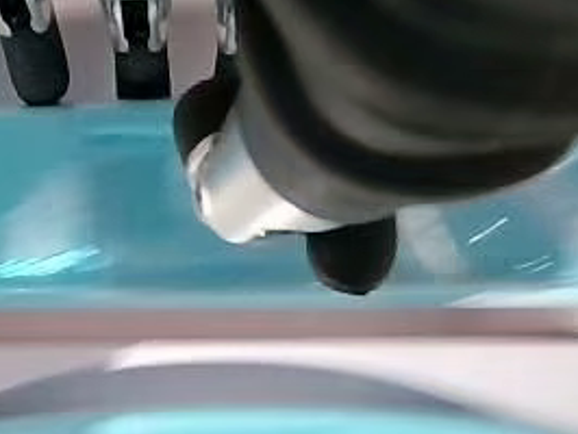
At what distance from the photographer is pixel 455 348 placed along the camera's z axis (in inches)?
13.24

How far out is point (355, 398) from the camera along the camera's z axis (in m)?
0.318

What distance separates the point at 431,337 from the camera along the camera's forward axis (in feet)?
1.102

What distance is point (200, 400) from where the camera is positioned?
0.989 ft

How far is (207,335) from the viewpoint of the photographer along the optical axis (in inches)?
12.32

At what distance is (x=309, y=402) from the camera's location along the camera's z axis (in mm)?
312

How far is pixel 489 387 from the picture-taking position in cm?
33.3

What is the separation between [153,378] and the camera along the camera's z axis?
0.991ft
